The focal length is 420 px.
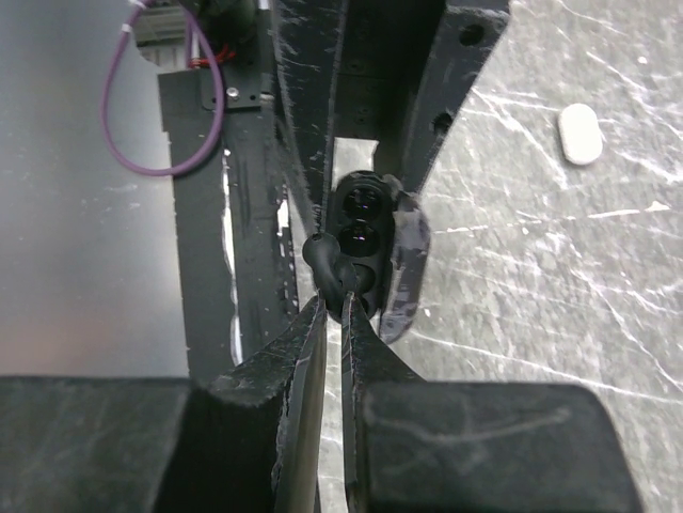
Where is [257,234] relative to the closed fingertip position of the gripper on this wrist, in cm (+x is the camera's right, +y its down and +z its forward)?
(-9.1, -3.9, 29.4)

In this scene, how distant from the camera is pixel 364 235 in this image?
0.558 feet

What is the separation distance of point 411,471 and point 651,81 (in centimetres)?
62.3

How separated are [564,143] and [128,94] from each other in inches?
19.02

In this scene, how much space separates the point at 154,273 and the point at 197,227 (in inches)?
2.54

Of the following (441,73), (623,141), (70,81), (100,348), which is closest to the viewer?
(441,73)

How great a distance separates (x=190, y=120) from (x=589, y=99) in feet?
1.489

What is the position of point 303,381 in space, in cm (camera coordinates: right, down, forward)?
(-0.8, 2.3, 7.6)

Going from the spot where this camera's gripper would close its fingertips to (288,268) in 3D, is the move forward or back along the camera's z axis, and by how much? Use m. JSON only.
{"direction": "forward", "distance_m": 0.293}

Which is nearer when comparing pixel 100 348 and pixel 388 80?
pixel 388 80

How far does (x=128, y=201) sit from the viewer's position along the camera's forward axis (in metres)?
0.437

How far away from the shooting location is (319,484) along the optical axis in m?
0.105

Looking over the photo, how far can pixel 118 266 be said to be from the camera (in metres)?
0.430

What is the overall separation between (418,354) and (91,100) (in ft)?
1.451

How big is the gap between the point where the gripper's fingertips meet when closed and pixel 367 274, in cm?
3.0

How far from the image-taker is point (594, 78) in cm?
48.8

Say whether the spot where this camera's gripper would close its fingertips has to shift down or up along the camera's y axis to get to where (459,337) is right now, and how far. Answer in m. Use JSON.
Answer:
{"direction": "down", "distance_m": 0.070}

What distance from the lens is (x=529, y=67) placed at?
48.4 cm

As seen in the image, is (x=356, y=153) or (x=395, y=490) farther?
(x=356, y=153)

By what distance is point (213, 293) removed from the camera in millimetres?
432

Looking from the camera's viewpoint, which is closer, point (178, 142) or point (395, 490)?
point (395, 490)

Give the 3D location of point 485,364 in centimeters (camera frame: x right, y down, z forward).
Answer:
(14.4, 11.8, 44.6)

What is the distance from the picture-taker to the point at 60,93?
44.6 centimetres

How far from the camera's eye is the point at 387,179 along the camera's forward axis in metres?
0.160

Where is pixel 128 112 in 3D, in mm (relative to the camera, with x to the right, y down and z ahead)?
(-237, -152, 447)

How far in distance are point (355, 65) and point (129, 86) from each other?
0.402 metres

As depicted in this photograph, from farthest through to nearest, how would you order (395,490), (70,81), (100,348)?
(70,81) → (100,348) → (395,490)
